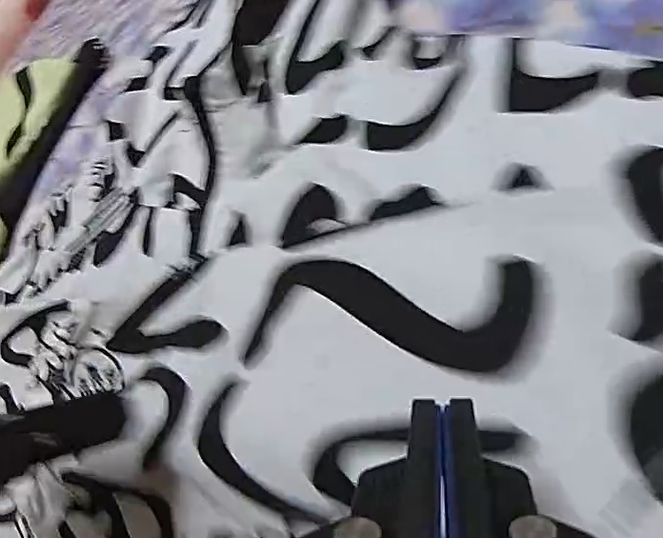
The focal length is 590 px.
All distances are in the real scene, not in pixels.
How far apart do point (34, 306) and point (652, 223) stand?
0.387 meters

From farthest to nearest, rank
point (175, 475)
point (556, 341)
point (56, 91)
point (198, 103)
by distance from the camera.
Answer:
point (56, 91)
point (198, 103)
point (175, 475)
point (556, 341)

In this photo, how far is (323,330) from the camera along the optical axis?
0.221m

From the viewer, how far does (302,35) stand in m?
0.308

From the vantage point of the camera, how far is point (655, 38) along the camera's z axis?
0.697 ft

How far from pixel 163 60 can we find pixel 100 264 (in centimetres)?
17.4

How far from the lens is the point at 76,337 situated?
33.4 cm

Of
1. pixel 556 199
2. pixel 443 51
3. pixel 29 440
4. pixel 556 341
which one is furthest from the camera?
pixel 443 51

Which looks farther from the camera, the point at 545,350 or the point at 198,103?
the point at 198,103

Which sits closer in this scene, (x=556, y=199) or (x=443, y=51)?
(x=556, y=199)

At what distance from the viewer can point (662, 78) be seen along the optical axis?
190 millimetres

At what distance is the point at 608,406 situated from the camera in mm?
151

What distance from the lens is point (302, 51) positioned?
304mm

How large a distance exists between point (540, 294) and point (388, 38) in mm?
169

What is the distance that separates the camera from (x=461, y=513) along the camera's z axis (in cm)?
8.5

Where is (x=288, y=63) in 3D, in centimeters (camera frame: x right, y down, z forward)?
(-2.7, -11.2, 30.9)

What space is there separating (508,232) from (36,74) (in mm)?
660

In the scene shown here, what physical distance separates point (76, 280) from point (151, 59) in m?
0.189

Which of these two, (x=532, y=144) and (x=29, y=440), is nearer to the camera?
(x=29, y=440)

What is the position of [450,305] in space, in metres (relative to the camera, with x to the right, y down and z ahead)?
(0.041, 0.013, 0.198)

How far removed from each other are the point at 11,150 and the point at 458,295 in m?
0.516

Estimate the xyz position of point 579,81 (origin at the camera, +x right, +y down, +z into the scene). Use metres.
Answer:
(0.098, -0.077, 0.212)

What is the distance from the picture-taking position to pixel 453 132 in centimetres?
24.0
